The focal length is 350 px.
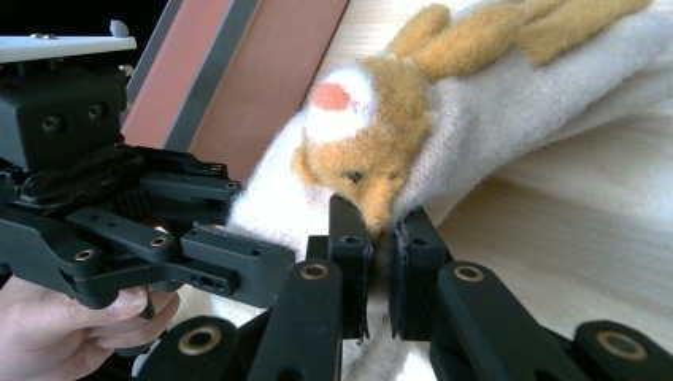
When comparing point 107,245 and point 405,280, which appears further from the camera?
point 107,245

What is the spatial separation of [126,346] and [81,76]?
136mm

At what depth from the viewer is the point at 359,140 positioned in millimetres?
90

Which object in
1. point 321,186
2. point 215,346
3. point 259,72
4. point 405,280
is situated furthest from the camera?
point 259,72

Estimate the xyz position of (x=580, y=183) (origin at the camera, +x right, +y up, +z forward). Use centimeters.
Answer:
(10.0, 0.3, 14.1)

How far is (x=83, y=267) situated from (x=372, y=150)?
0.327 ft

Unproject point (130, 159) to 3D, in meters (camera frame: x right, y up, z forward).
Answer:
(-0.100, 0.015, 0.168)

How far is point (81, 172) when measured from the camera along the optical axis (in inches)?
5.94

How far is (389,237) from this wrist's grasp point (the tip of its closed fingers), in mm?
22

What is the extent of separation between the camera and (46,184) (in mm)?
138

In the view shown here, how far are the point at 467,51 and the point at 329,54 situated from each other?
22.0 centimetres

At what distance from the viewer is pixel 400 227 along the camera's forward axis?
0.088 metres

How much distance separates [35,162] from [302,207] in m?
0.112

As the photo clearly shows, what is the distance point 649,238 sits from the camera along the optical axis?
0.398ft

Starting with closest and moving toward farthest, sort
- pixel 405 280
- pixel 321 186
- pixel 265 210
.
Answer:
pixel 405 280 < pixel 321 186 < pixel 265 210

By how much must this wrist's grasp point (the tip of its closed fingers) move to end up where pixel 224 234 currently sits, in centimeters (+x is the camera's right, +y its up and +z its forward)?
(-4.9, -0.9, 1.2)

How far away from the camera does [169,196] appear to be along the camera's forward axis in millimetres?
163

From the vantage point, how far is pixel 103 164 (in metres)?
0.161

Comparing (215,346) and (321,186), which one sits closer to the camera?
(215,346)

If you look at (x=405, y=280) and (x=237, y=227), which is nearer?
(x=405, y=280)

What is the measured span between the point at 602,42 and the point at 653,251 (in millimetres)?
77

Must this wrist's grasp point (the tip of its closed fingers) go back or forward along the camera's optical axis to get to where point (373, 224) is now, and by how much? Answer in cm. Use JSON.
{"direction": "back", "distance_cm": 2.1}

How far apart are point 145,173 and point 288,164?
86 millimetres

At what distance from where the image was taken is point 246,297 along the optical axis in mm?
112

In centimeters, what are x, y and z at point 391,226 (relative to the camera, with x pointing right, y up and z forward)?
(1.5, -1.0, 9.2)

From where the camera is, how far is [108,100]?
15.9 cm

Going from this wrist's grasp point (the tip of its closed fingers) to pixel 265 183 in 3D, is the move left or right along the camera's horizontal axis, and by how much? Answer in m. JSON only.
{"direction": "left", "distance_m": 0.037}
